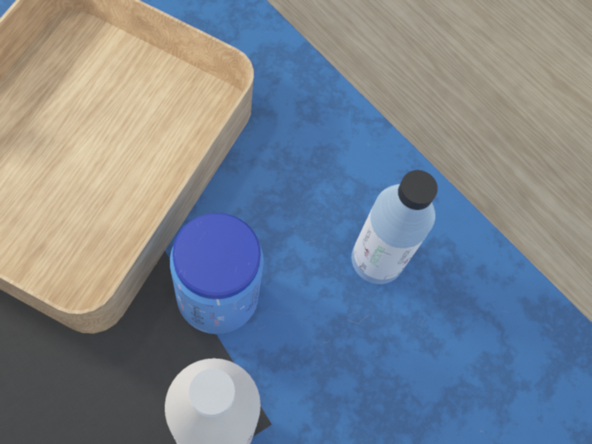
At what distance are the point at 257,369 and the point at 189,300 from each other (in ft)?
0.39

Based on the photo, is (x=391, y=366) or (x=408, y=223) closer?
(x=408, y=223)

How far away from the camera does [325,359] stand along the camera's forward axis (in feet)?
2.32

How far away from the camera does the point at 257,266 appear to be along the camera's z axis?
60.7 cm

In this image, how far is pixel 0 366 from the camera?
26.59 inches

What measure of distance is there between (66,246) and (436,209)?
1.244ft

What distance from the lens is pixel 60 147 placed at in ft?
2.50

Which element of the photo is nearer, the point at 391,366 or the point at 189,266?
the point at 189,266

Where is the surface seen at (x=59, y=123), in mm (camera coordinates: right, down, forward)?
(-248, -103, 772)

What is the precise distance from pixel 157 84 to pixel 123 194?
0.440ft

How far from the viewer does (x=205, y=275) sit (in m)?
0.60

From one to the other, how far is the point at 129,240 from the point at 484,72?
3.860ft

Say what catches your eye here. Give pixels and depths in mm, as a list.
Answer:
- jar (217,272): 600 mm
- bottle (212,404): 481 mm

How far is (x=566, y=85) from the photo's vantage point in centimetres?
168.7

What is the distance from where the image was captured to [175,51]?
80.7 cm

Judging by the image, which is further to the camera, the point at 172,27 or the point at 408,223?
the point at 172,27

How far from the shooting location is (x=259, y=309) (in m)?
0.72

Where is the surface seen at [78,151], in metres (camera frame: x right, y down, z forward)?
(-0.225, -0.073, 0.762)
